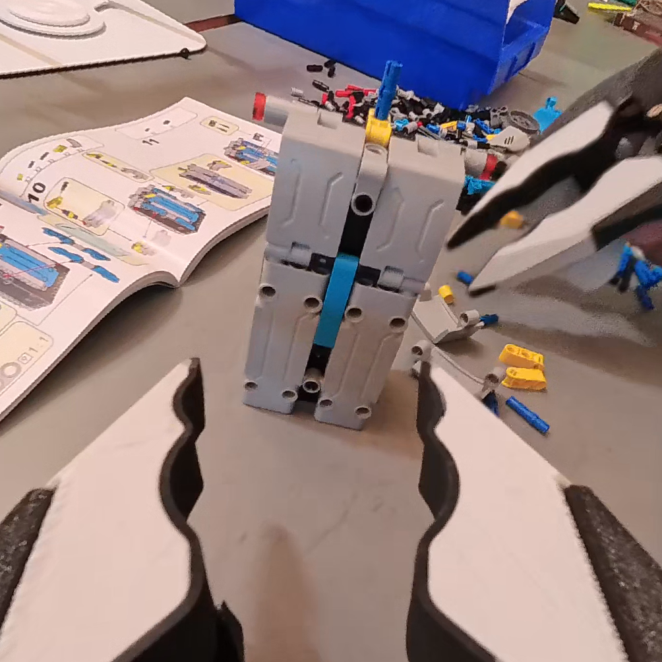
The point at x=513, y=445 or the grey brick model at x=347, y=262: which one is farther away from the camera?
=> the grey brick model at x=347, y=262
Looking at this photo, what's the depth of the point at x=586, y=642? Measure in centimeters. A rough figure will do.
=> 6 centimeters
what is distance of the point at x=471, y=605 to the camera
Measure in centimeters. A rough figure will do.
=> 7 centimeters
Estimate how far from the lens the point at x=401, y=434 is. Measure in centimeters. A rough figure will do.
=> 24 centimeters
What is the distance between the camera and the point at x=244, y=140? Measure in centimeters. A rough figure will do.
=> 40 centimeters
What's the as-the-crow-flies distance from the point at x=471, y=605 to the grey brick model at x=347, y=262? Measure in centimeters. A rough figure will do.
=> 13 centimeters
